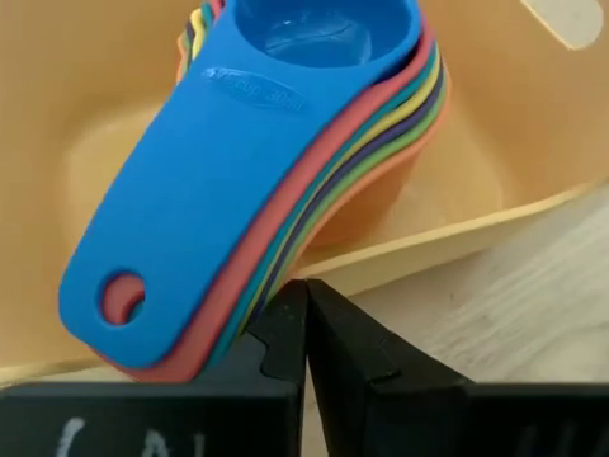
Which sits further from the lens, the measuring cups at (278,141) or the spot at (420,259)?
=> the spot at (420,259)
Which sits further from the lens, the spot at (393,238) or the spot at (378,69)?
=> the spot at (393,238)
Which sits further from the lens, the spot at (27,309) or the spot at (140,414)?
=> the spot at (27,309)
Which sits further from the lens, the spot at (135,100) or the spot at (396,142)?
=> the spot at (135,100)
